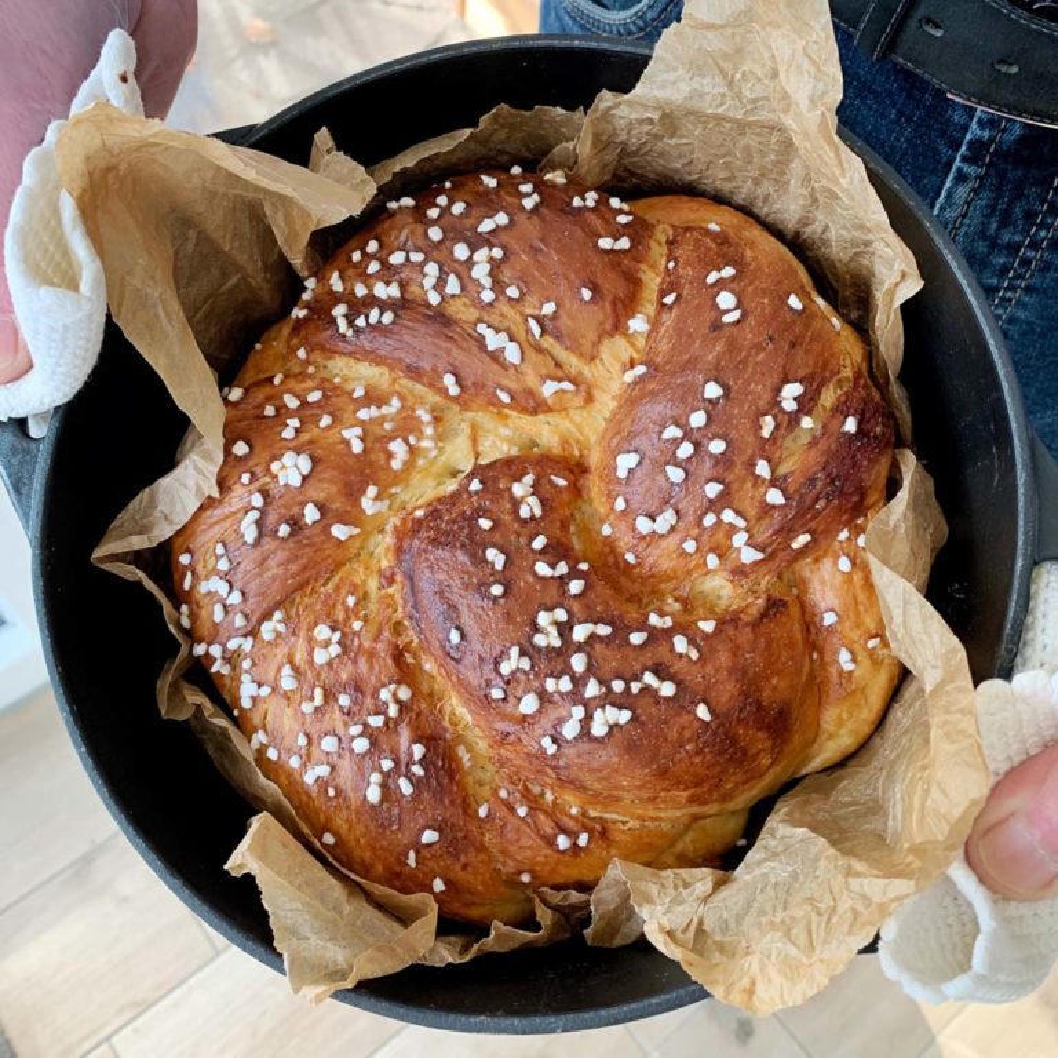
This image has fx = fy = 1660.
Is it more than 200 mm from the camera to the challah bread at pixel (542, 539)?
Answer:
yes
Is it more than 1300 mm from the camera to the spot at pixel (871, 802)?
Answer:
no
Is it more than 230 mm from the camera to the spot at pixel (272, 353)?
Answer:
yes
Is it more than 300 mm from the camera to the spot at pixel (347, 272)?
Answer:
yes
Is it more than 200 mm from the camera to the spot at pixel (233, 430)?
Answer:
yes
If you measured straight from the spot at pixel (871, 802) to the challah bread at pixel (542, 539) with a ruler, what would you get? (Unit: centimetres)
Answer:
12.9 cm
